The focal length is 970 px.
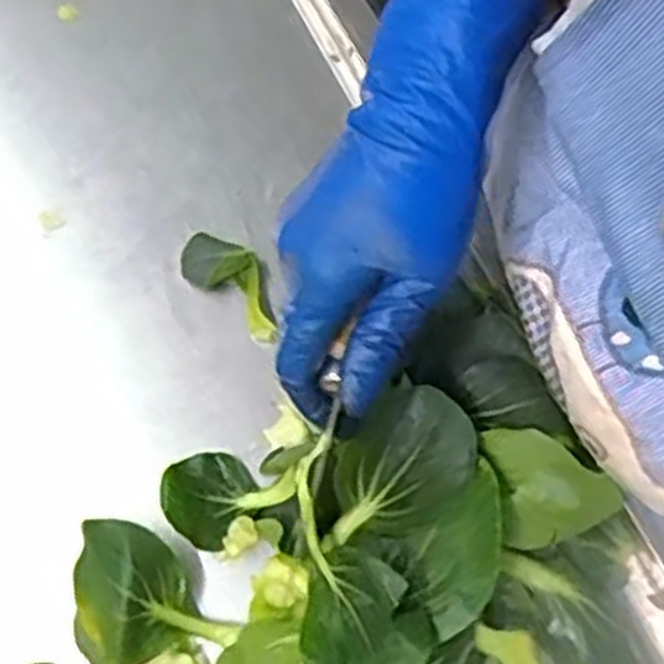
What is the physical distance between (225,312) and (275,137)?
0.317 feet

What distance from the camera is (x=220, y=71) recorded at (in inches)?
19.97

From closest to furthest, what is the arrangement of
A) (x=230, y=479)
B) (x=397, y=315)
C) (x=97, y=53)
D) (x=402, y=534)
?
(x=397, y=315), (x=402, y=534), (x=230, y=479), (x=97, y=53)

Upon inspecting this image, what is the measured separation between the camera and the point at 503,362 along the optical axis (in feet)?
1.388

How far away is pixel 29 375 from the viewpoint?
449mm

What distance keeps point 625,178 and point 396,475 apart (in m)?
0.169

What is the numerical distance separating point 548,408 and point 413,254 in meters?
0.110

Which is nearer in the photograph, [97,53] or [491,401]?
[491,401]

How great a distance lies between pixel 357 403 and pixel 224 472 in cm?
11.1

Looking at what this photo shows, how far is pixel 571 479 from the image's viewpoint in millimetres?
390

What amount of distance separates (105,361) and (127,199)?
0.276 feet

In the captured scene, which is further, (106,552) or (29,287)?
(29,287)

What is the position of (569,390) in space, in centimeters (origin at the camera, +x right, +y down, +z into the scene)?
(8.9, 2.2, 37.3)

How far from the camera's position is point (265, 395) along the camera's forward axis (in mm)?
444

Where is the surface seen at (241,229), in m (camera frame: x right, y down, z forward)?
(-0.044, -0.050, 0.470)

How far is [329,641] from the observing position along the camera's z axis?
1.227 feet

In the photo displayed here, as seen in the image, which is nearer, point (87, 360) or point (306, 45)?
point (87, 360)

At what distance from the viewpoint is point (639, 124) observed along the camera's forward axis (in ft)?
0.887

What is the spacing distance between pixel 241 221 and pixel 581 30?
22.5 cm

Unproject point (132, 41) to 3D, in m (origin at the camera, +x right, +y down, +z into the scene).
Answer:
(-0.107, -0.156, 0.507)

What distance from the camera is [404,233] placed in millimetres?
339

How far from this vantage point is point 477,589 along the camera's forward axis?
37.0 centimetres

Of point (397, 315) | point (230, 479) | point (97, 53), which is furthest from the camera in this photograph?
point (97, 53)
